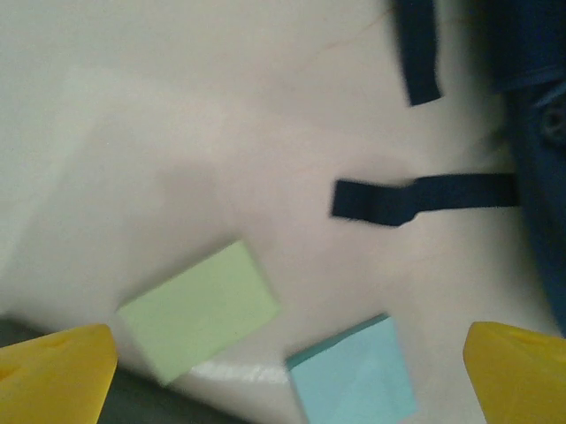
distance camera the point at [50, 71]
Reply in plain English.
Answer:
I'd estimate 17.4 centimeters.
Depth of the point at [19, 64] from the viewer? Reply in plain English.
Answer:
The camera is 17.1 centimeters from the point at [19, 64].
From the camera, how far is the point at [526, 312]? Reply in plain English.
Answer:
Somewhere near 26.9 centimeters.
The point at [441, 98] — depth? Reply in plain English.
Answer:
About 23.3 centimeters from the camera.
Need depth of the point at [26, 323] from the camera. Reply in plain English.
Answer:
It's 17.8 centimeters away.
